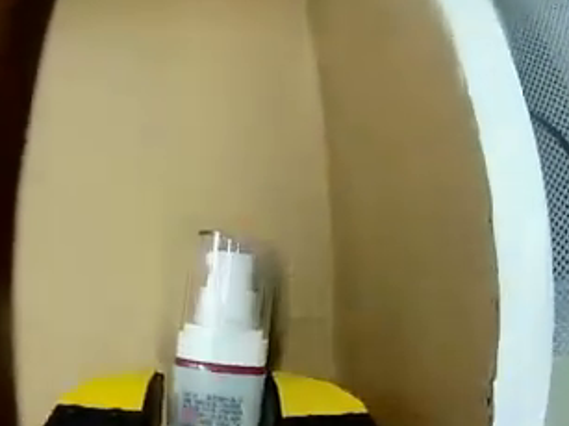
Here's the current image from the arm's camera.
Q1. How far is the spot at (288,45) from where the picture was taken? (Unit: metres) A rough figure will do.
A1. Maybe 0.16 m.

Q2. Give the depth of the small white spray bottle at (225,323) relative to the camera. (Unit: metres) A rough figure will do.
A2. It's about 0.11 m away.

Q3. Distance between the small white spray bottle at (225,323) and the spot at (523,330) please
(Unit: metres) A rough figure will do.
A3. Roughly 0.15 m in a straight line.

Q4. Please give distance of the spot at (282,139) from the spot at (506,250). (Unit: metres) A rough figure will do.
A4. Around 0.12 m.

